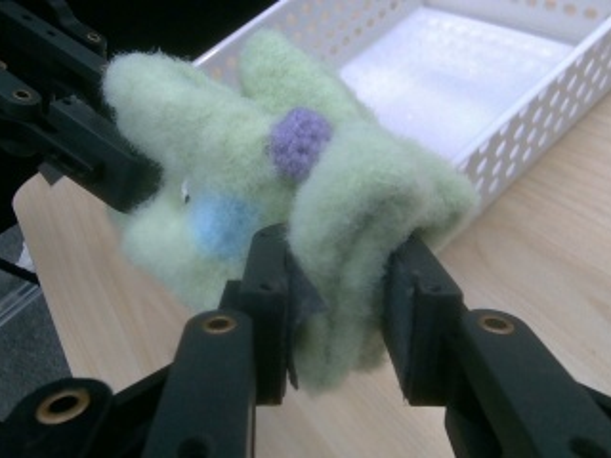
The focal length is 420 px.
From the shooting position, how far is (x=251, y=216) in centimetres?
9.2

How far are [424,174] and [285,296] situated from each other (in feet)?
0.127

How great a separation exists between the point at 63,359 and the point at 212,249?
1.297m

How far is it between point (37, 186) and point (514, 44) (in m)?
0.470

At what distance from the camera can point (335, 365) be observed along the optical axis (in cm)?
9.1

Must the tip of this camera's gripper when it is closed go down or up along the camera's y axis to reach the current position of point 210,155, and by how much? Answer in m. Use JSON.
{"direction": "up", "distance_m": 0.022}

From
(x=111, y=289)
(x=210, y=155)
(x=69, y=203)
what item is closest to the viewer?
(x=210, y=155)

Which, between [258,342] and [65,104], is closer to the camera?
[258,342]

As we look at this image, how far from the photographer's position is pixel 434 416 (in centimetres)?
20.6

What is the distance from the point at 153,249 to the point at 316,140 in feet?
0.161

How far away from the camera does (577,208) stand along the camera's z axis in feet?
0.801

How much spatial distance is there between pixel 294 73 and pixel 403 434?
182 millimetres

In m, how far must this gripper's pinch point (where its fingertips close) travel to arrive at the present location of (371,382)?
0.138

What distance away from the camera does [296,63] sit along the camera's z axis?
101mm

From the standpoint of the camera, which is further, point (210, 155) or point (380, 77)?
point (380, 77)

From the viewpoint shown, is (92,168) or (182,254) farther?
(92,168)

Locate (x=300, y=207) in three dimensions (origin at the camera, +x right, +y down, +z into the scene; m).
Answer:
(-0.001, -0.004, 0.085)

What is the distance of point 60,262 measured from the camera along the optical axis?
35.0 cm

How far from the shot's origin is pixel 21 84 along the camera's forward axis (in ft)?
0.410

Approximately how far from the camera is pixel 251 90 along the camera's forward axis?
10.1 cm

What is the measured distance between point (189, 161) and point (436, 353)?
64 mm

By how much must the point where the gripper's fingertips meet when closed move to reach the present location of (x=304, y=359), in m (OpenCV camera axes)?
(-0.006, 0.022, -0.022)

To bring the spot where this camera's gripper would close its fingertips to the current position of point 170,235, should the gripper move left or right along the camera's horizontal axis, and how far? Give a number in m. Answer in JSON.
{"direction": "left", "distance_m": 0.038}

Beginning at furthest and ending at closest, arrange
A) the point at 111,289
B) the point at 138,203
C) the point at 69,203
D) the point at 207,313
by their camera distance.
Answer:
the point at 69,203 → the point at 111,289 → the point at 138,203 → the point at 207,313

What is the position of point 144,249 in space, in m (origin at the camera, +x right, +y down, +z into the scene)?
(-0.041, 0.005, 0.104)

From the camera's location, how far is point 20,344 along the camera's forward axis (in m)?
1.227

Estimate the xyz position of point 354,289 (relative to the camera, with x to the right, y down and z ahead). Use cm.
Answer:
(1.0, 1.2, 8.6)
